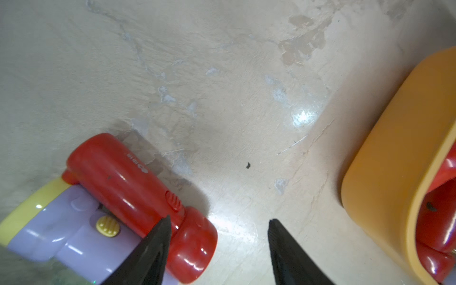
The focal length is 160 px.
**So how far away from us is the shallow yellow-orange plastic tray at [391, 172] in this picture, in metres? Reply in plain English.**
Along the camera's viewing axis, the shallow yellow-orange plastic tray at [391, 172] is 0.137 m out.

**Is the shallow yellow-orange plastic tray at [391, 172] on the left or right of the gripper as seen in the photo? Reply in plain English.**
From the hand's current position, the shallow yellow-orange plastic tray at [391, 172] is to the right.

